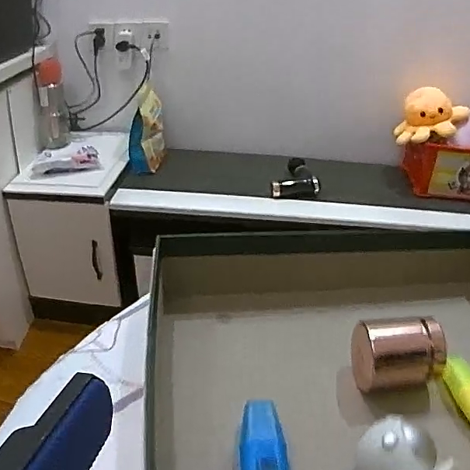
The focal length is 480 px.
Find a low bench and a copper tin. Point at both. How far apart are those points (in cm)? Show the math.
Low bench: at (332, 201), depth ≈ 120.3 cm
Copper tin: at (398, 352), depth ≈ 28.4 cm
Offset in the image plane ≈ 16.4 cm
Depth offset = 120.3 - 28.4 = 91.9 cm
Total distance = sqrt(offset in the image plane^2 + depth offset^2) = sqrt(16.4^2 + 91.9^2) = 93.4 cm
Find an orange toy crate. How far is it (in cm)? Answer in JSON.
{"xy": [464, 171], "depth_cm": 125.3}
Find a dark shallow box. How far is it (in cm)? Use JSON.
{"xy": [316, 272], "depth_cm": 37.8}
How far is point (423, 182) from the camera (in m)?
1.272
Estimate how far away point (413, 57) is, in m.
1.296
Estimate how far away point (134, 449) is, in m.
0.248
